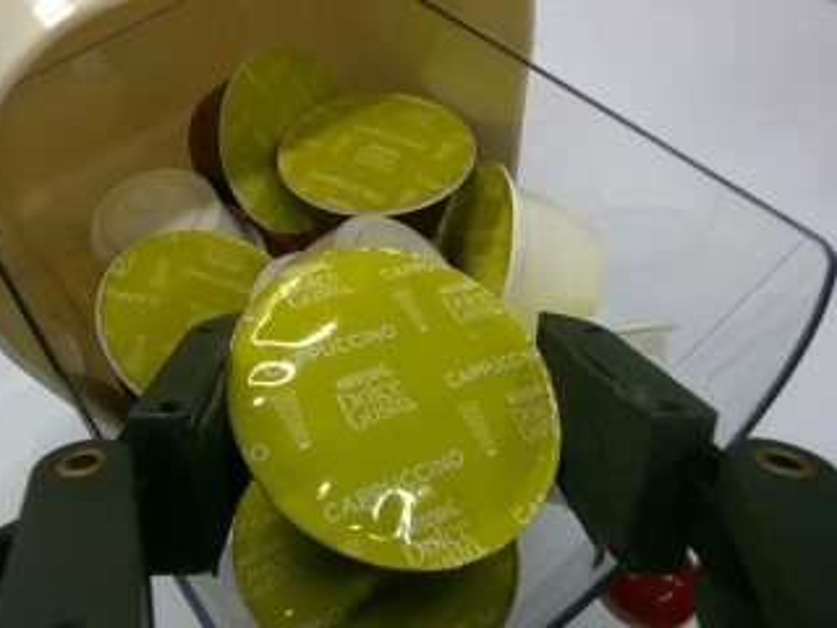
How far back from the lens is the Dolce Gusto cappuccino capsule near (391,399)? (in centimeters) 8.2 centimeters.
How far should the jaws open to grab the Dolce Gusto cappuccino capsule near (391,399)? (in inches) Just about 1.9 inches.
